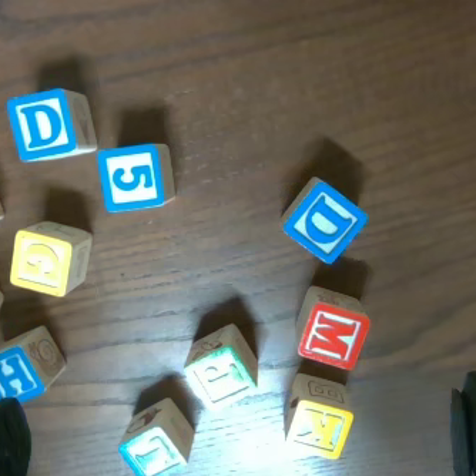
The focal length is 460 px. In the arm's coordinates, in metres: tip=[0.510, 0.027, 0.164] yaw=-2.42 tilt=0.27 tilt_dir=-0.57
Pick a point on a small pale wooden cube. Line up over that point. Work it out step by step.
Small pale wooden cube: at (221, 364)
Where the gripper would land: (252, 265)
Error right in the image ≈ -0.015 m
Error up in the image ≈ -0.048 m
Image right, in the arm's axes = (cos(yaw), sin(yaw)) = (cos(-2.42), sin(-2.42)) = (-0.751, -0.661)
Image up, in the arm's axes = (-sin(yaw), cos(yaw)) = (0.661, -0.751)
Move = error right × image right + error up × image up = -0.015 × (-0.751, -0.661) + (-0.048) × (0.661, -0.751) = (-0.020, 0.046) m
Goal = tip + move = (0.510, 0.027) + (-0.020, 0.046) = (0.490, 0.073) m
Length of the move = √((-0.020)² + 0.046²) = 0.050 m
Lined up before the move (within 0.02 m)? 0.050 ≥ 0.02, so no
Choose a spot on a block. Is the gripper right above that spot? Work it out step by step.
Block: at (325, 220)
Where the gripper would land: (252, 265)
Error right in the image ≈ 0.035 m
Error up in the image ≈ 0.029 m
Image right, in the arm's axes = (cos(yaw), sin(yaw)) = (cos(-2.42), sin(-2.42)) = (-0.751, -0.661)
Image up, in the arm's axes = (-sin(yaw), cos(yaw)) = (0.661, -0.751)
Move = error right × image right + error up × image up = 0.035 × (-0.751, -0.661) + 0.029 × (0.661, -0.751) = (-0.007, -0.045) m
Goal = tip + move = (0.510, 0.027) + (-0.007, -0.045) = (0.503, -0.018) m
Length of the move = √((-0.007)² + (-0.045)²) = 0.046 m
Lined up (within 0.02 m)? 0.046 ≥ 0.02, so no
